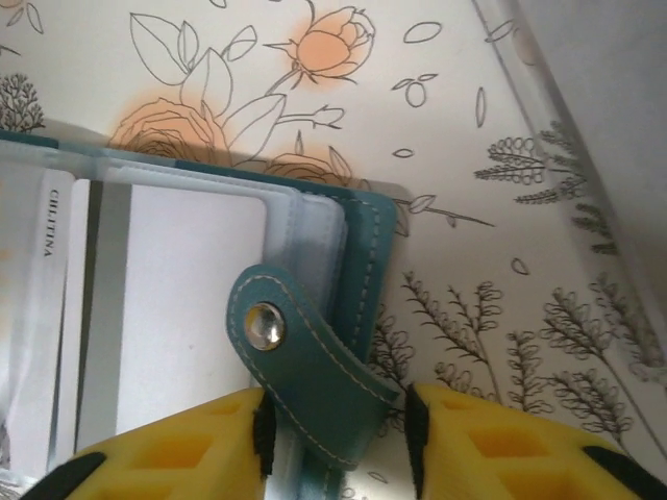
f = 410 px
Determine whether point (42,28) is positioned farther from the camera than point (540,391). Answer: Yes
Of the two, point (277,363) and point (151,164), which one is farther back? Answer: point (151,164)
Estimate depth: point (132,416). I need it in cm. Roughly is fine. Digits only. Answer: 10
